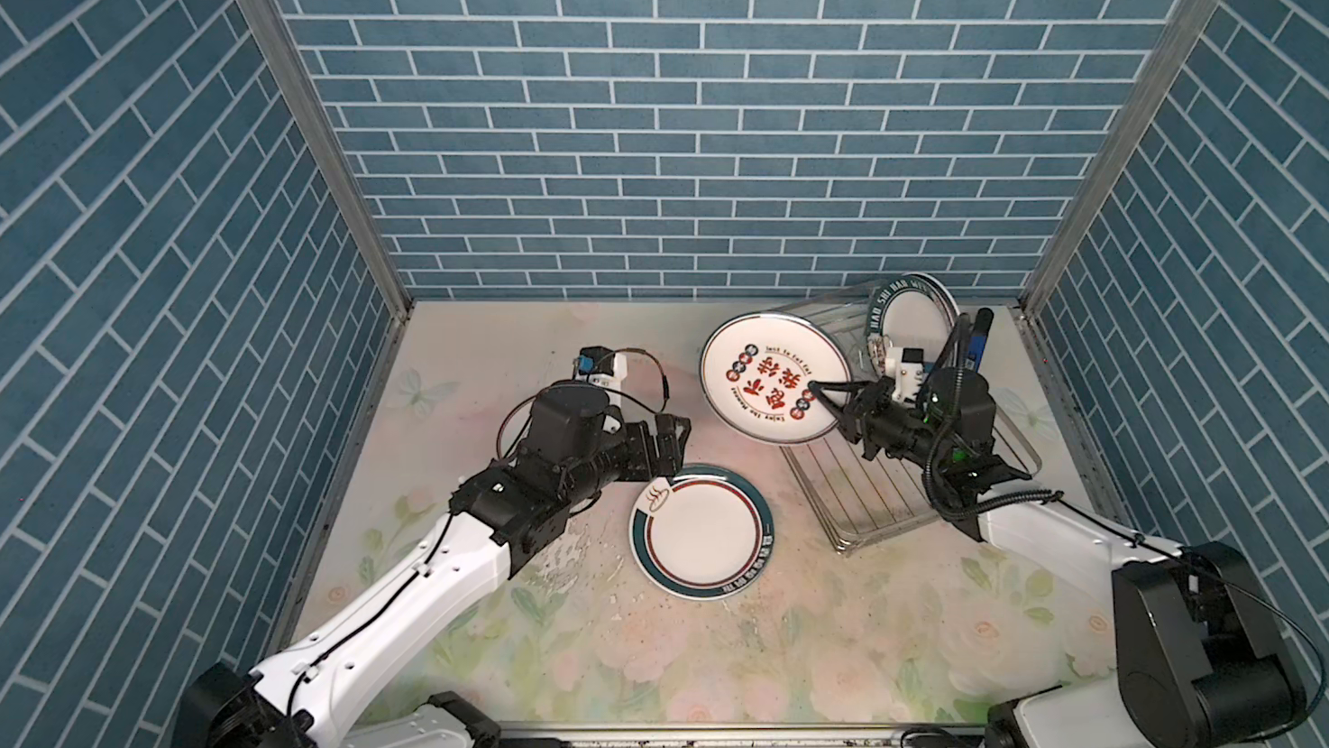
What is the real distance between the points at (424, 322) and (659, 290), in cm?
43.8
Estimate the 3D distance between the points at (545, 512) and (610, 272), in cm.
70.8
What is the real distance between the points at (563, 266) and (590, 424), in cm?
67.8
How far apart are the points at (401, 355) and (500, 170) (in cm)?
36.9
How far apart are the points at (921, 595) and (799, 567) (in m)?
0.165
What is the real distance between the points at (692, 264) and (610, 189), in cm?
21.2
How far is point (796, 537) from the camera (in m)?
0.941
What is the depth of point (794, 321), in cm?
89.5
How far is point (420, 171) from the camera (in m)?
1.053
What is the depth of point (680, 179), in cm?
107.0
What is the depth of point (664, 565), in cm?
89.7
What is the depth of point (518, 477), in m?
0.606
